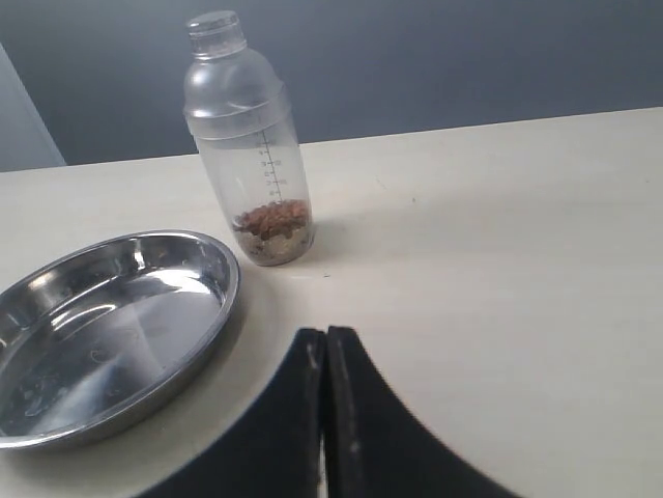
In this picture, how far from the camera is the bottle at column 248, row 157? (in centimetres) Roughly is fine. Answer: 39 centimetres
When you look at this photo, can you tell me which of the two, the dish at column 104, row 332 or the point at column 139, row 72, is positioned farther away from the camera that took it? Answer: the point at column 139, row 72
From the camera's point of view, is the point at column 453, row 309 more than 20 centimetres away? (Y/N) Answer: Y
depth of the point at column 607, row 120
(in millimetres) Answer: 541 millimetres
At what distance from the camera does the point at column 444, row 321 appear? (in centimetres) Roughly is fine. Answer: 35 centimetres
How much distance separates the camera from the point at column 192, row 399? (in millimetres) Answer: 332 millimetres
